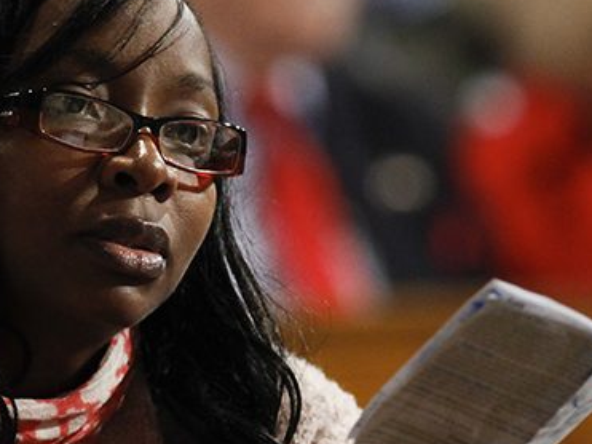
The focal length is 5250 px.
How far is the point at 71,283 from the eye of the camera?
13.8 feet

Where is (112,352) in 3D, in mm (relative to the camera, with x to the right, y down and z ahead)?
(-156, 111, 4469)

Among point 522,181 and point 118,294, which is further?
point 522,181

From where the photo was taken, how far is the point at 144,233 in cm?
421

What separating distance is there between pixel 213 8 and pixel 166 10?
7643 mm

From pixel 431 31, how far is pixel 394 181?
1.41m

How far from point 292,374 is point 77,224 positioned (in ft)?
1.75

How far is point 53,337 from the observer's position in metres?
4.35

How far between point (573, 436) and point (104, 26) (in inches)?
251

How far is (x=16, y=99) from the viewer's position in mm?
4211

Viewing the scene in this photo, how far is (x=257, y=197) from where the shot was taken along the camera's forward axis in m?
11.5

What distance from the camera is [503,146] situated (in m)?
13.0

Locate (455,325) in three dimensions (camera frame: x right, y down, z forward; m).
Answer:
(0.11, 0.07, 3.54)

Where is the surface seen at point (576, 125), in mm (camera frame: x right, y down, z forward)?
(709, -244, 13248)

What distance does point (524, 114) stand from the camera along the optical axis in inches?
526

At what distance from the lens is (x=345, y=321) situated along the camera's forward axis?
34.8 ft

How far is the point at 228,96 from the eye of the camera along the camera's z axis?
181 inches

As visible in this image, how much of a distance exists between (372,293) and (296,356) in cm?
708

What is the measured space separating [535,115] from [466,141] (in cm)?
58
